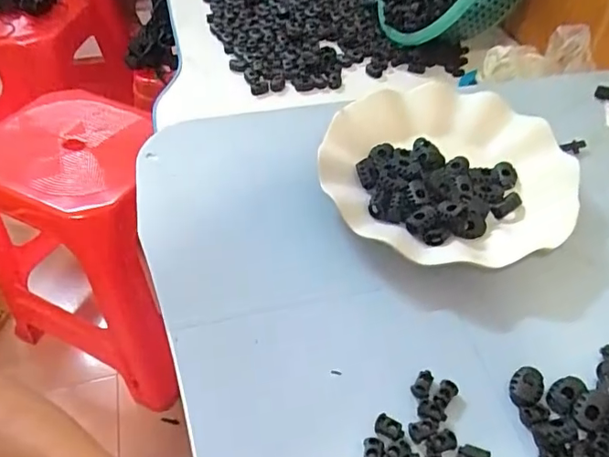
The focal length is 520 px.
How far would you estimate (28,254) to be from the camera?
105.7 centimetres

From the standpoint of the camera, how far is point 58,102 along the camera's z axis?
899 millimetres

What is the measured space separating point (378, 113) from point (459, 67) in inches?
10.76

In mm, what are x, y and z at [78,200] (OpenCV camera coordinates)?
(-340, -42, 778)

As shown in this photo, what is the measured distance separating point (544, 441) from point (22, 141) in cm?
87.7

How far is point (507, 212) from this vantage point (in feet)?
1.184

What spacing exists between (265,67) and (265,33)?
84 mm

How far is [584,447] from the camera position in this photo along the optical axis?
263mm

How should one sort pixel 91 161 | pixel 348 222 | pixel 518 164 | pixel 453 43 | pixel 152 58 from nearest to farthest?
pixel 348 222 → pixel 518 164 → pixel 453 43 → pixel 91 161 → pixel 152 58

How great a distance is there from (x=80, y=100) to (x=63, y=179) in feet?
0.566

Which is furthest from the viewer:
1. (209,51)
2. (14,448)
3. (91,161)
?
(91,161)

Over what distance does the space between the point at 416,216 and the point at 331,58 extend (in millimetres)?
340

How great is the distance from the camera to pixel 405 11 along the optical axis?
61.7 centimetres

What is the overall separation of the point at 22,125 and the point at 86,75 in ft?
3.008

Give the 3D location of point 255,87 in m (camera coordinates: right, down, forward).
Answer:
(-0.057, -0.165, 0.604)

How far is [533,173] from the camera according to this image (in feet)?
1.251

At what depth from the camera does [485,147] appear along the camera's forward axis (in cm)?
41.1

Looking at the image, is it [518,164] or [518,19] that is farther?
[518,19]

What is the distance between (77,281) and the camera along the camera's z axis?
1136mm

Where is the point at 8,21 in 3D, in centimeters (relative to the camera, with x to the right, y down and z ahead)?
(-68.8, -48.2, 120.4)

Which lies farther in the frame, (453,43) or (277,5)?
(277,5)

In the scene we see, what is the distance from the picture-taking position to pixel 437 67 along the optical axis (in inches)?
24.54
